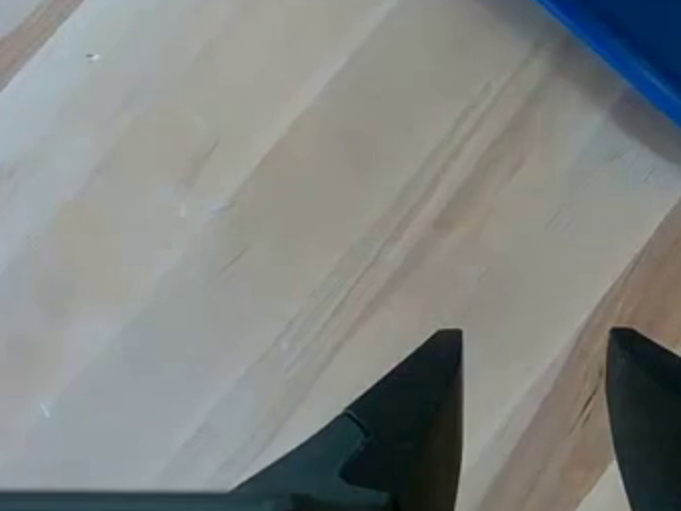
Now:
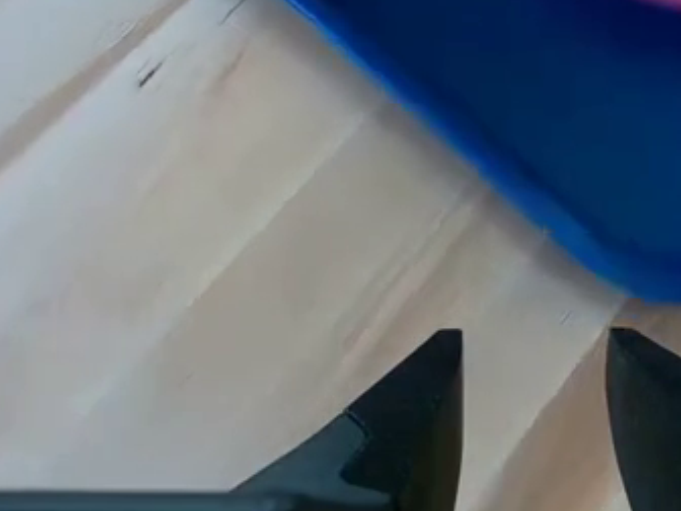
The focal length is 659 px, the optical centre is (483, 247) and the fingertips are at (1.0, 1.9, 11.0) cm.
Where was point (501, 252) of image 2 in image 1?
[575, 109]
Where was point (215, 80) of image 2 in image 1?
out of view
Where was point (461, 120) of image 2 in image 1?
out of view
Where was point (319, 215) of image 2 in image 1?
[381, 72]
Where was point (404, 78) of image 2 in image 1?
out of view
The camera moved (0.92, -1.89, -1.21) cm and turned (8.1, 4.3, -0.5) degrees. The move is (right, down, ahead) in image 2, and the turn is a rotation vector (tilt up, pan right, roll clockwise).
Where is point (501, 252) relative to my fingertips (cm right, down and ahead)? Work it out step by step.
In image 1: (575, 109)
Lens distortion: small
Corrected for the turn = (575, 109) rotated by (-8.1, -4.3, 0.5) degrees = (524, 205)
Disparity in y = 205 - 252 = -47 px
Pixels from centre = 205 - 247 = -42 px
Depth = (focal length × move down - pixels from centre × move ahead) / disparity = (659 × (-1.89) - (-42) × (-1.21)) / (-47) = (-1245.51 - 50.82) / (-47) = -1296.33 / (-47) = 27.6 cm
Right of the camera = (x - centre x) × depth / focal length = (501 - 483) × 27.6 / 659 = 0.8 cm
Down from the camera = (y - centre y) × depth / focal length = (252 - 247) × 27.6 / 659 = 0.2 cm
From the fingertips = (right, down, depth) - fingertips = (0.8, 0.2, 27.6) - (1.0, 1.9, 11.0) = (-0.2, -1.7, 16.6) cm
If I closed now, would that point be between the fingertips? no
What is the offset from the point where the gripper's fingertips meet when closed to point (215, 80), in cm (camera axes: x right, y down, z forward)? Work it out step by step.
In image 1: out of view, so can't triangulate
Estimated depth ≈ 27.1 cm
Right of the camera = (x - centre x) × depth / focal length = (215 - 483) × 27.1 / 659 = -11.0 cm
Down from the camera = (y - centre y) × depth / focal length = (80 - 247) × 27.1 / 659 = -6.9 cm
From the fingertips = (right, down, depth) - fingertips = (-11.0, -6.9, 27.1) - (1.0, 1.9, 11.0) = (-12.0, -8.8, 16.1) cm
If I closed now, would that point be between the fingertips? no
